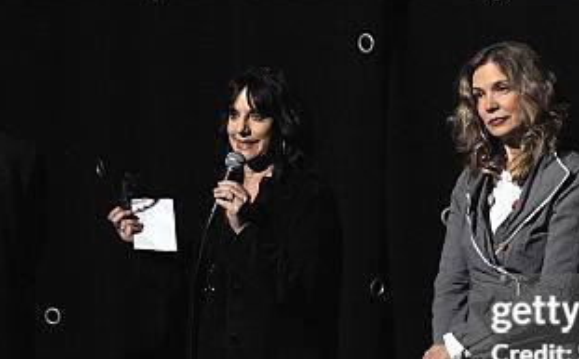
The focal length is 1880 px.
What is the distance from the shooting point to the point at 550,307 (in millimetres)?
4439

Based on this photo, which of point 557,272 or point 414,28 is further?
point 414,28

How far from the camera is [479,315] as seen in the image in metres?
4.64

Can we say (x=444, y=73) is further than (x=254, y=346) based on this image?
Yes

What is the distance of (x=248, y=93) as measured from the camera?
4.90 meters

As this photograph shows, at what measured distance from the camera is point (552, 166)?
457 cm

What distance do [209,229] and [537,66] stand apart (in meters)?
1.03

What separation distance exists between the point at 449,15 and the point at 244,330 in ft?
6.92

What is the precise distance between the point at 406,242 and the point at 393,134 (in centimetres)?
40

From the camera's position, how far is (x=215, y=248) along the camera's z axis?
199 inches

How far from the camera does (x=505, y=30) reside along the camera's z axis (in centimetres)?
658

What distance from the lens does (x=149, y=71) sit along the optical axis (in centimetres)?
744

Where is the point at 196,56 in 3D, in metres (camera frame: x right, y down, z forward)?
(-0.36, -0.48, 7.33)

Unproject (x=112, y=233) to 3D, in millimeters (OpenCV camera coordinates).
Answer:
(-717, 219, 7639)

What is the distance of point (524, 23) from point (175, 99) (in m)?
1.54

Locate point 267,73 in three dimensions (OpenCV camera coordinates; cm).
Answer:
(-6, -28, 492)

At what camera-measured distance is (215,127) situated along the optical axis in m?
7.30

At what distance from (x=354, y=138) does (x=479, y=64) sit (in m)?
2.24

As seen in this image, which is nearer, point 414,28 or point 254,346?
point 254,346

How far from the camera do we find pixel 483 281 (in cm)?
464

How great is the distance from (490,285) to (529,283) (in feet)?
0.36
